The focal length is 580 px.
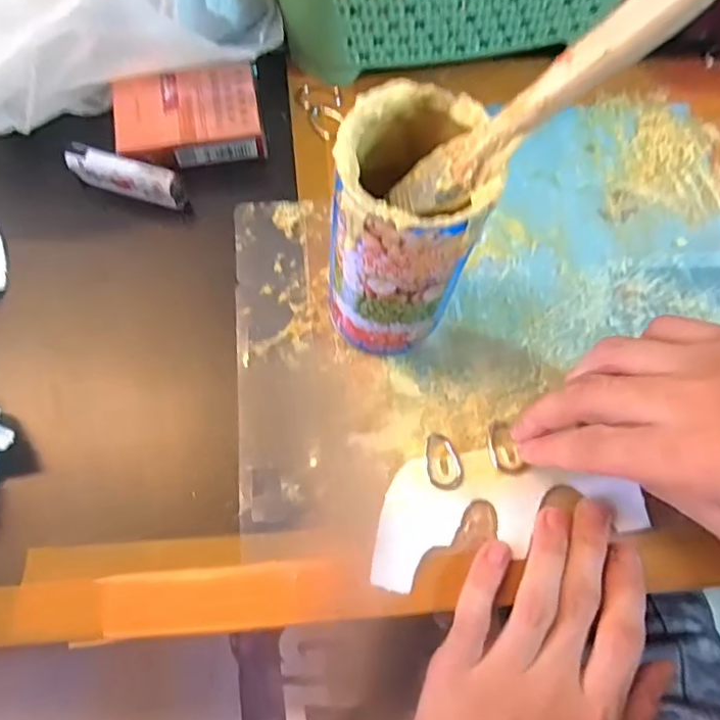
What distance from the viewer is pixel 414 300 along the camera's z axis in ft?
0.879

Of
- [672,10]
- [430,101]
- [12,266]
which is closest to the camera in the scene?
[672,10]

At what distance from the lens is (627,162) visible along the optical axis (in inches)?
15.45

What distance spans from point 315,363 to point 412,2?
8.47 inches

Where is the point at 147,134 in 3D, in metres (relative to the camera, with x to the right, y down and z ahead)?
(-0.129, -0.136, 0.353)

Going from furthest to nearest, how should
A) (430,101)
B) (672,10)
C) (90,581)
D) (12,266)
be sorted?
(12,266) → (90,581) → (430,101) → (672,10)

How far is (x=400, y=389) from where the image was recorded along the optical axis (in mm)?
322

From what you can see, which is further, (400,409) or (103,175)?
(103,175)

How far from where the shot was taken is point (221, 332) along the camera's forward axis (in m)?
0.334

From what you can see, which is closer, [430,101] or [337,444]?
[430,101]

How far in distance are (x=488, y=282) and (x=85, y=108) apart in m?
0.287

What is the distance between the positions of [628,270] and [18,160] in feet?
1.271

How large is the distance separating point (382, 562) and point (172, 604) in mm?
107

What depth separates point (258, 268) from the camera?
0.348 metres

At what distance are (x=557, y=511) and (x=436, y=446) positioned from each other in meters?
0.067

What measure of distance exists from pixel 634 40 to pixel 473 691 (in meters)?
0.269

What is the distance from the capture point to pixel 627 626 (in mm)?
262

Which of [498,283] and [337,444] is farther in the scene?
[498,283]

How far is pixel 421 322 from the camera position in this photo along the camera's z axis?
29.5 centimetres

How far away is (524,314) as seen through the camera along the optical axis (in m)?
0.345

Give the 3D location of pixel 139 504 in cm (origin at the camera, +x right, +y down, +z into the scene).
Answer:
(-11.8, 7.7, 29.8)

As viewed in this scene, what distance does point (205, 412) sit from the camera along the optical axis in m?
0.313

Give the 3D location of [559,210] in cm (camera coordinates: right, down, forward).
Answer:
(12.2, -9.1, 37.5)
